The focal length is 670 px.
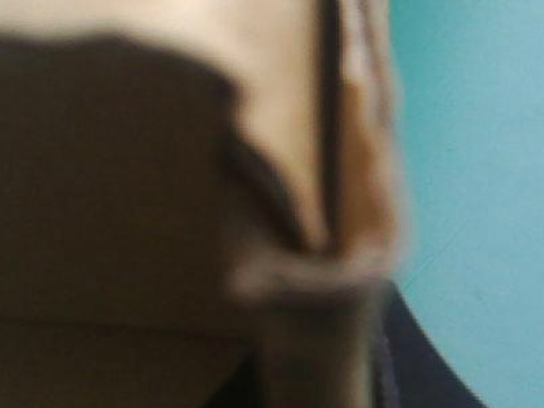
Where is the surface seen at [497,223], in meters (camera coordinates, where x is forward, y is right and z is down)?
(0.230, 0.078, 0.007)

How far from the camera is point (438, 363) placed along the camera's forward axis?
9.2 centimetres

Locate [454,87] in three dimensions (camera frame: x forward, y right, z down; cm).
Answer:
(26.0, 7.3, -4.6)

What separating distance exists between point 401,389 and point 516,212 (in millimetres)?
163

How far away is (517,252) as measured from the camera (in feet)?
0.734

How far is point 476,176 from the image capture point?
9.44 inches

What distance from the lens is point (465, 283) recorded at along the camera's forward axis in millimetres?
221

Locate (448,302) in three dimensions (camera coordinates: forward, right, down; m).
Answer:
(0.219, 0.058, 0.032)

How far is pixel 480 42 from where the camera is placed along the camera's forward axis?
270mm

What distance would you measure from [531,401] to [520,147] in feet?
0.300

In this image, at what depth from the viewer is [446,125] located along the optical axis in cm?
25.2

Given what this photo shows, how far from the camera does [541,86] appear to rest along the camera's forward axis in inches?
10.02

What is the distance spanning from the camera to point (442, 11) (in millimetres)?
282

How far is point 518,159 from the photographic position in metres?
0.240
